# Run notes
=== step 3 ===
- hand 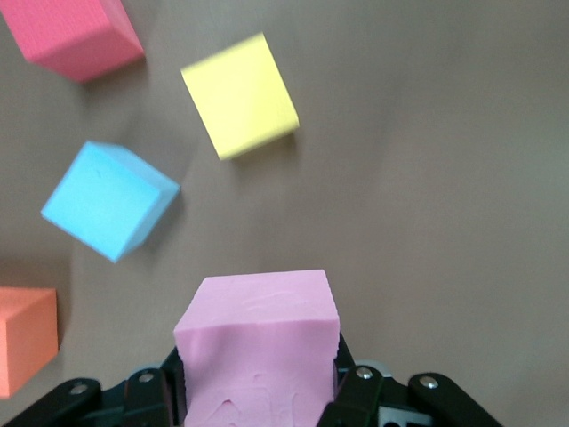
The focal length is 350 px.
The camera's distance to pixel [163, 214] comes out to 11.8 inches.
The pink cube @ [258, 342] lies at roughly 4.8 inches from the camera.
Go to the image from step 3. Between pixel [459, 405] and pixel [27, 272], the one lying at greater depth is pixel [27, 272].
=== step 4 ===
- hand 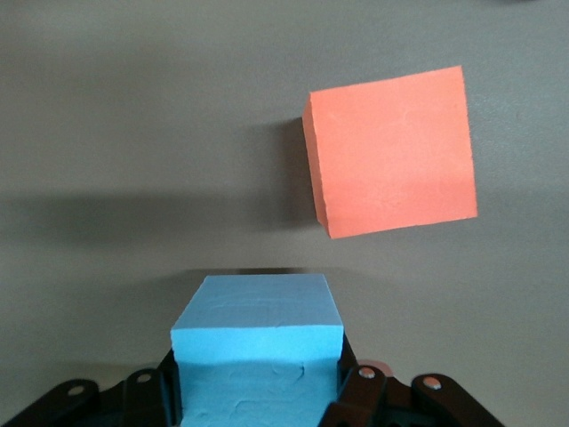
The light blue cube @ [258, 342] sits 4.7 inches from the camera.
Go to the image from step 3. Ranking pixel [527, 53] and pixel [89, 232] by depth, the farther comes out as pixel [527, 53].
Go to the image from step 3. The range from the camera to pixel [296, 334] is 4.8 inches.
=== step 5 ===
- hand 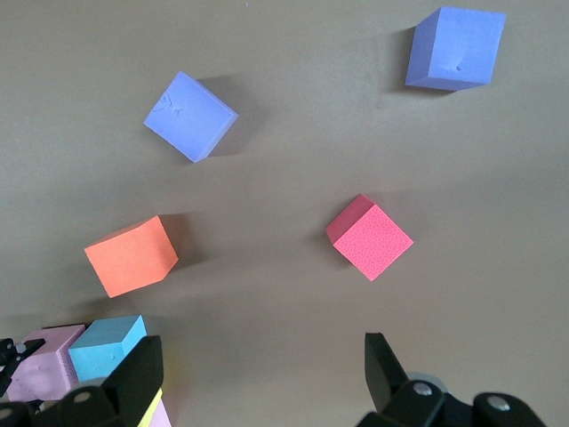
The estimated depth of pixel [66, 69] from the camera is 14.2 inches.
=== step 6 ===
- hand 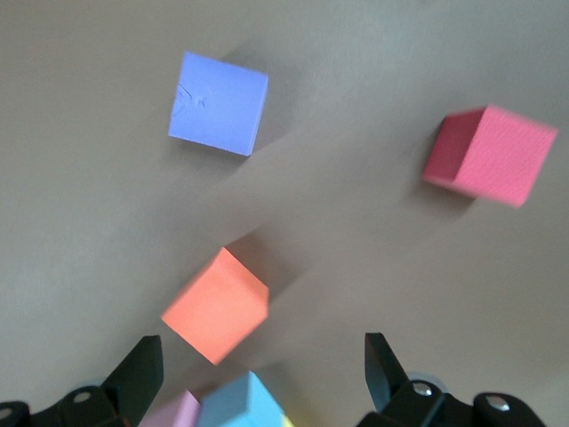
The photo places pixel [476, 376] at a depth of 14.3 inches.
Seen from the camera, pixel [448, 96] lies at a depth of 12.2 inches.
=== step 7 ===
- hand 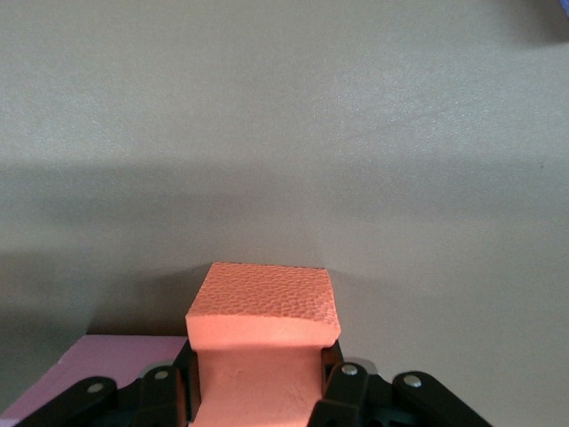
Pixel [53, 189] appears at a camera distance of 6.8 inches.
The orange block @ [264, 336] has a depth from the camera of 5.1 inches.
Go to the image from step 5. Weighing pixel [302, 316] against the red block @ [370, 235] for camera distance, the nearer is the red block @ [370, 235].
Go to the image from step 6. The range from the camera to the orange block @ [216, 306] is 10.9 inches.
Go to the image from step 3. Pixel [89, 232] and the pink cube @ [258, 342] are 7.1 inches apart.
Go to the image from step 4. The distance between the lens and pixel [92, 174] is 7.7 inches.
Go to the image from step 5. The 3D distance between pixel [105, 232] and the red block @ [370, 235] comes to 12.0 inches.
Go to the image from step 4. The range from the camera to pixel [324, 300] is 5.6 inches.
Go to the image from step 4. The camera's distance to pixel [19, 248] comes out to 8.0 inches.
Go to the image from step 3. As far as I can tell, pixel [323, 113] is 11.5 inches from the camera.
